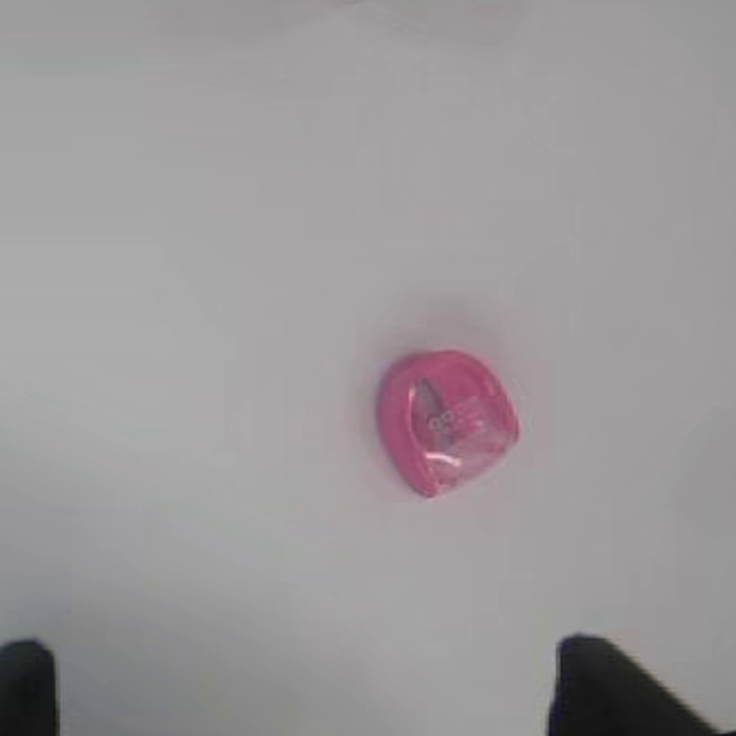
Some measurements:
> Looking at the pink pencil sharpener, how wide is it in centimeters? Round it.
4 cm
